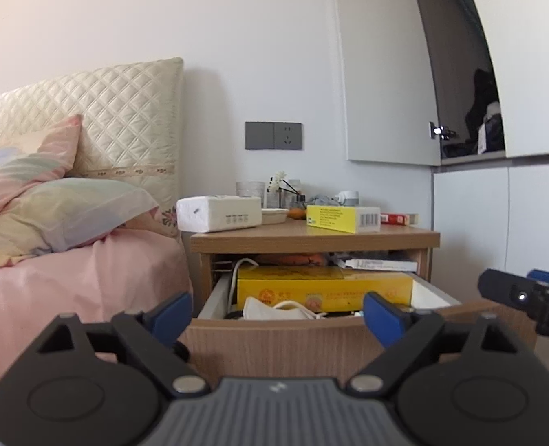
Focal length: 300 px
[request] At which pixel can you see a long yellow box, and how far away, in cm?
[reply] (323,286), 43 cm
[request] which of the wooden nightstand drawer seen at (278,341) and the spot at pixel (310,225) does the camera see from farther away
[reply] The spot at pixel (310,225).
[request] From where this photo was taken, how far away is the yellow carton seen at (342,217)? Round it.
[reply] 49 cm.
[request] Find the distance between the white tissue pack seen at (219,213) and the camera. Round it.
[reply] 50 cm.
